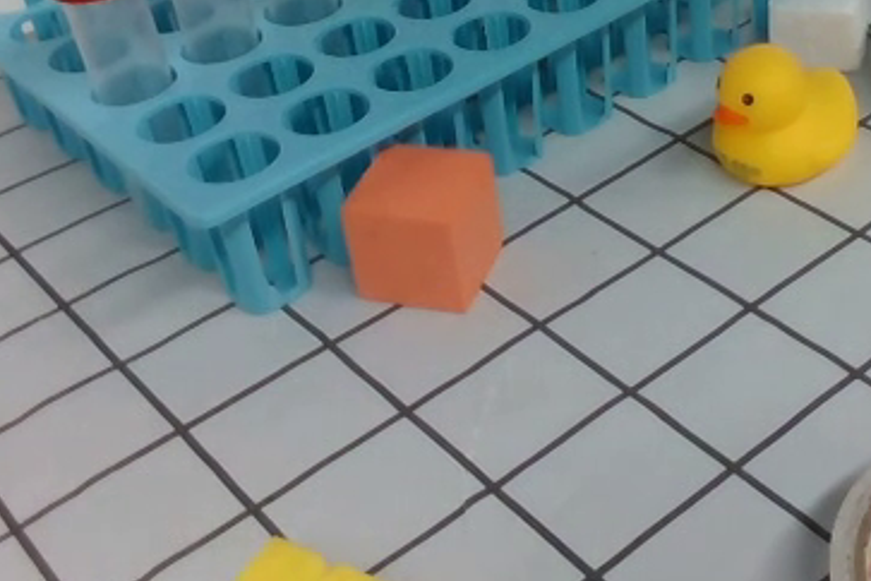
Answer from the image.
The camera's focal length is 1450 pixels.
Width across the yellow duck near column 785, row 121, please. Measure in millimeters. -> 48 millimeters.
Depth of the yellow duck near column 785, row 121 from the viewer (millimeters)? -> 474 millimeters.
